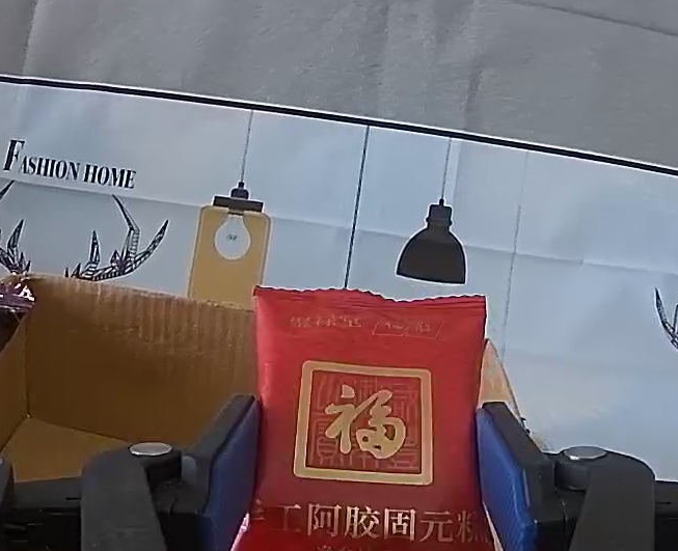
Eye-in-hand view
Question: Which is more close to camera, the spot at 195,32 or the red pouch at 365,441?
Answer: The red pouch at 365,441.

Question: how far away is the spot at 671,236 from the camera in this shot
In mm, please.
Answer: 637 mm.

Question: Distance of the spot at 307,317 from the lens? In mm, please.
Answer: 156 mm.

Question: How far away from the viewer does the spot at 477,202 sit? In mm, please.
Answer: 637 mm.

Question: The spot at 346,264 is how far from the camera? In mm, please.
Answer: 640 mm.

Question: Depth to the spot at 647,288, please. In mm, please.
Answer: 638 mm.

